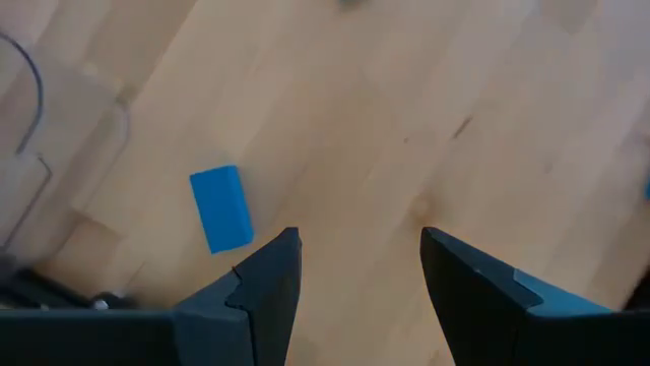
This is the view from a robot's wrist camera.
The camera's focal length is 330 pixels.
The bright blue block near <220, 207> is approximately 1.4 in in width.
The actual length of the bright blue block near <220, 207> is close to 2.4 in.
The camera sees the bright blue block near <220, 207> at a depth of 9.6 in.
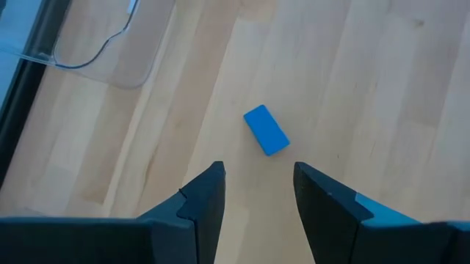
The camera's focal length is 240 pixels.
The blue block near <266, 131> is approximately 1.3 in in width.
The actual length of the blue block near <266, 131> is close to 2.6 in.
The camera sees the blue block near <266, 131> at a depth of 11.7 in.
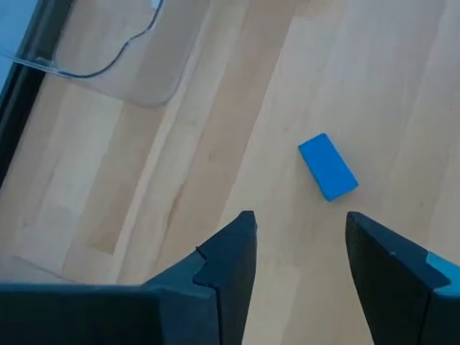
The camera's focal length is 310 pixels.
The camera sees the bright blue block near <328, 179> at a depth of 11.5 in.
